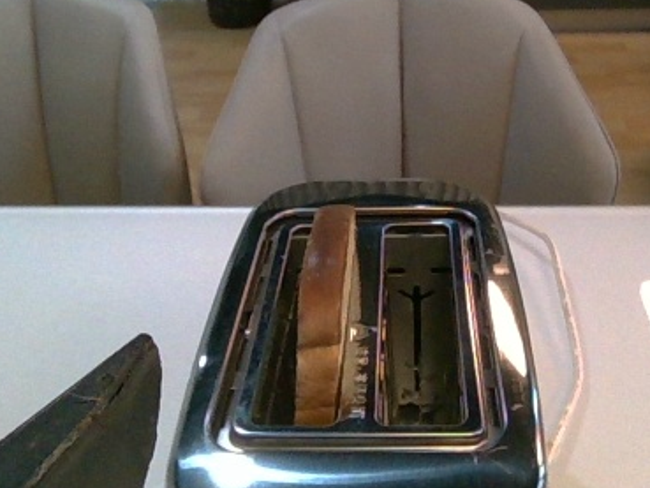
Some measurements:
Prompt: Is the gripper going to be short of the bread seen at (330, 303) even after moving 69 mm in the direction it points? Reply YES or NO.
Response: YES

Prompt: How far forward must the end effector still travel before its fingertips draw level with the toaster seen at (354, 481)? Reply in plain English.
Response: The forward distance from the fingertips along the gripper's axis to the toaster seen at (354, 481) is 10.2 cm.

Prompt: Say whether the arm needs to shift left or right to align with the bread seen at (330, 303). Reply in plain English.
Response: For alignment with the bread seen at (330, 303), the direction of travel is left.

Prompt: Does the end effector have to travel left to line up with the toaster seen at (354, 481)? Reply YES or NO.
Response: YES

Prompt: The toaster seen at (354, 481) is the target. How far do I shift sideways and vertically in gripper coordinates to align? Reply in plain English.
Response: To line the gripper up with the toaster seen at (354, 481) in its own frame, it should move 2.1 cm left and 15.3 cm down.

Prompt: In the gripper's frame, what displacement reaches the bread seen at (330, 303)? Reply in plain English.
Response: The TCP reaches the bread seen at (330, 303) after a tool-frame translation of 3.4 cm left, 11.8 cm down and 16.5 cm forward.

